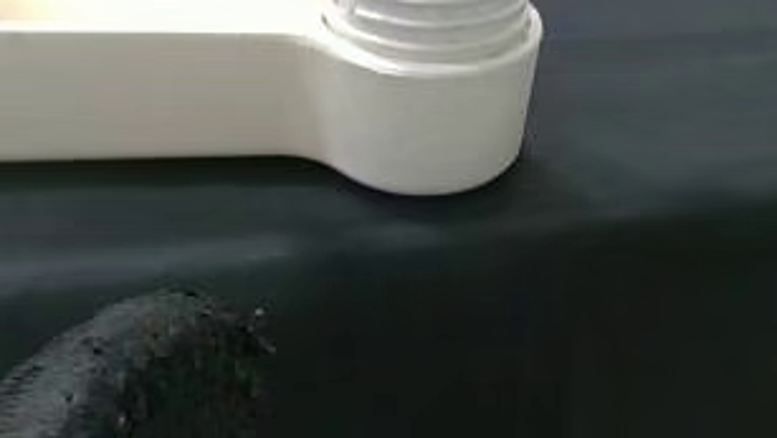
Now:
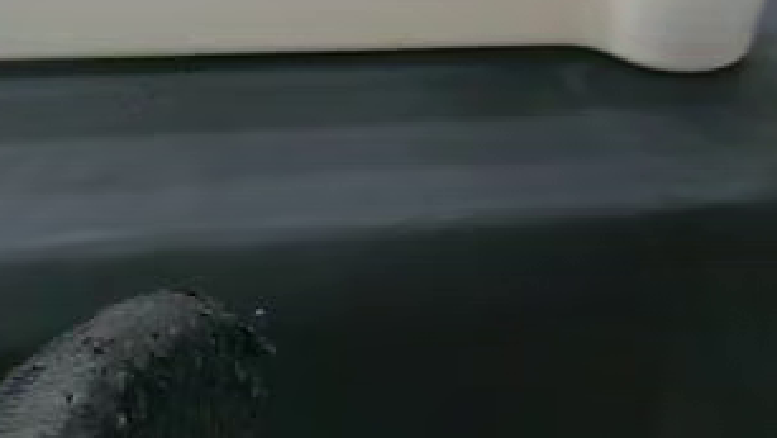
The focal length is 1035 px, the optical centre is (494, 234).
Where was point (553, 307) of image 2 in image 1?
[446, 338]
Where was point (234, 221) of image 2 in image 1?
[106, 263]
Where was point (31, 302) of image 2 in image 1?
out of view
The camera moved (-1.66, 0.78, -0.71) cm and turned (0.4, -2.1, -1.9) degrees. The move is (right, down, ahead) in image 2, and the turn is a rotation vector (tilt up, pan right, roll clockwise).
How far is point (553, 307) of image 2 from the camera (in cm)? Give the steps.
Same point in image 1: (446, 338)
Lens distortion: small
Corrected for the turn = (446, 338) rotated by (-0.4, 2.1, 1.9) degrees = (480, 344)
Parallax in x = 480 - 553 = -73 px
Pixels from centre = 480 - 494 = -14 px
Depth = (focal length * move right - pixels from centre * move ahead) / parallax = (1035 * (-1.66) - (-14) * (-0.71)) / (-73) = (-1718.1 - 9.94) / (-73) = -1728.04 / (-73) = 23.7 cm
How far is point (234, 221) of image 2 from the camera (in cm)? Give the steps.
Same point in image 1: (106, 263)
Lens distortion: small
Corrected for the turn = (106, 263) rotated by (-0.4, 2.1, 1.9) degrees = (148, 258)
Parallax in x = 148 - 234 = -86 px
Pixels from centre = 148 - 494 = -346 px
Depth = (focal length * move right - pixels from centre * move ahead) / parallax = (1035 * (-1.66) - (-346) * (-0.71)) / (-86) = (-1718.1 - 245.66) / (-86) = -1963.76 / (-86) = 22.8 cm
